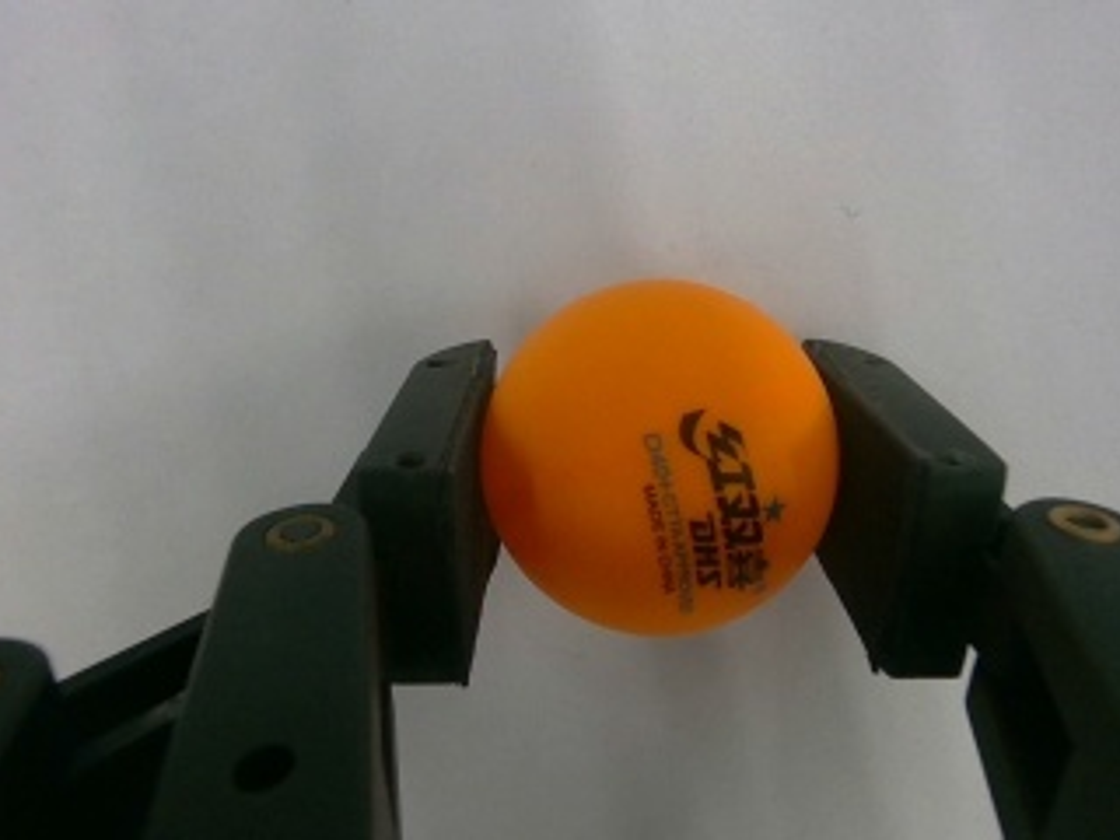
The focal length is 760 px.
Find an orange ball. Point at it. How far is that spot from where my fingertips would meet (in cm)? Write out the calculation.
Where the fingertips would meet: at (653, 464), depth ≈ 11.2 cm
Orange ball: at (659, 435), depth ≈ 7.6 cm
Ahead = object depth − fingertip depth = 7.6 − 11.2 = -3.6 cm
Right of the fingertips ≈ -0.2 cm
Down from the fingertips ≈ -0.5 cm
Distance = √(ahead² + right² + down²) = √((-3.6)² + (-0.2)² + (-0.5)²) = 3.6 cm
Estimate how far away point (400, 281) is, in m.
0.108
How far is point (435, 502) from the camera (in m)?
0.068
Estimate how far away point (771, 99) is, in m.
0.103
